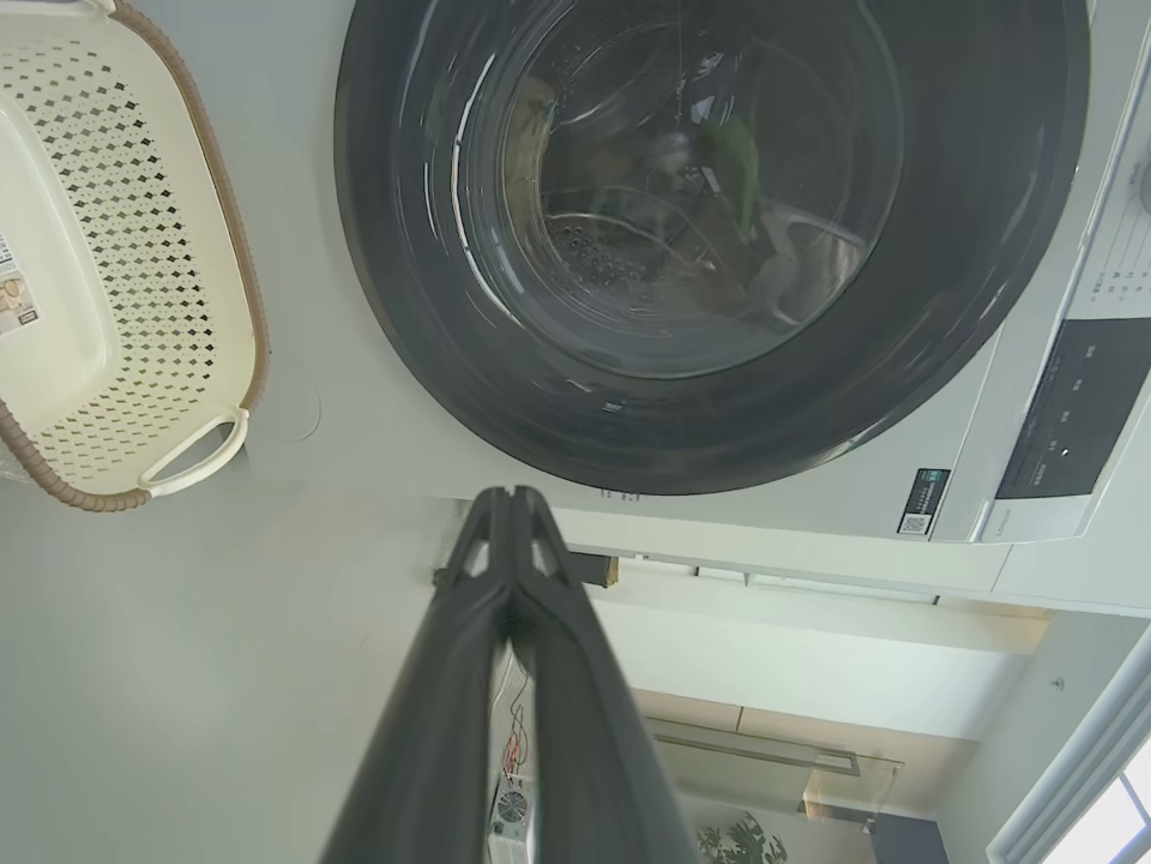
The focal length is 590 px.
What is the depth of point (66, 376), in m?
0.47
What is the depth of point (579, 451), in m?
0.49
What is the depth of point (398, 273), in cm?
45.4
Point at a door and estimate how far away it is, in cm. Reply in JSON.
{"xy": [410, 300], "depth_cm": 46.1}
